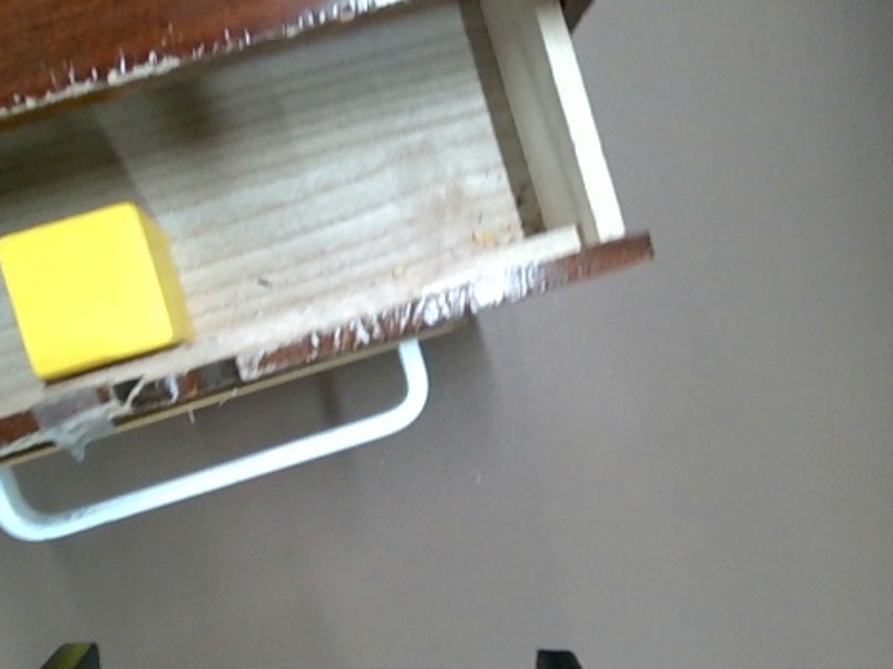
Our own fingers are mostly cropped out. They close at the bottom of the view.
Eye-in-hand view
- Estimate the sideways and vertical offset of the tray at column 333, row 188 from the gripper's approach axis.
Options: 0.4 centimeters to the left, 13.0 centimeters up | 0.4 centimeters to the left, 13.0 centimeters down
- 0.4 centimeters to the left, 13.0 centimeters up
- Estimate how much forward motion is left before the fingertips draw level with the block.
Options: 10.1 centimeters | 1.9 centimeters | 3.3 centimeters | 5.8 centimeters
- 10.1 centimeters
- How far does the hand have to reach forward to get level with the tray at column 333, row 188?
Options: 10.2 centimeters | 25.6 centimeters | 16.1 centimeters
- 16.1 centimeters
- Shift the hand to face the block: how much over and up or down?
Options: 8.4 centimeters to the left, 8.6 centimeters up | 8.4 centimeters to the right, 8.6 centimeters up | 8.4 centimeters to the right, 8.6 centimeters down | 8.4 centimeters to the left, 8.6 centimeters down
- 8.4 centimeters to the left, 8.6 centimeters up
